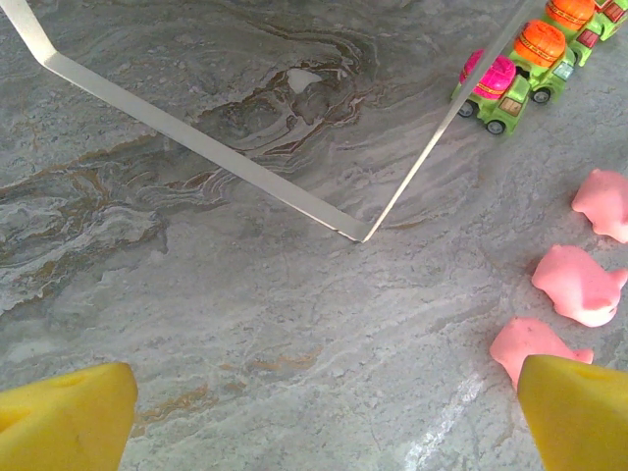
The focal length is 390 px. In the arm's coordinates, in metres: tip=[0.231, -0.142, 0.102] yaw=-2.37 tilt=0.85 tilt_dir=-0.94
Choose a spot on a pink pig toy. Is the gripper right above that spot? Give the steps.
Pink pig toy: at (601, 198)
Spot straight below the gripper: (291, 387)
Error right in the picture ≈ 0.180 m
Error up in the picture ≈ 0.104 m
Picture right, in the arm's axes = (cos(yaw), sin(yaw)) = (cos(-2.37), sin(-2.37)) = (-0.717, -0.697)
Picture up, in the arm's axes = (-sin(yaw), cos(yaw)) = (0.697, -0.717)
Move = error right × picture right + error up × picture up = 0.180 × (-0.717, -0.697) + 0.104 × (0.697, -0.717) = (-0.057, -0.200) m
Goal = tip + move = (0.231, -0.142) + (-0.057, -0.200) = (0.174, -0.342) m
Length of the move = √((-0.057)² + (-0.200)²) = 0.208 m
Lined up (within 0.02 m)? 0.208 ≥ 0.02, so no
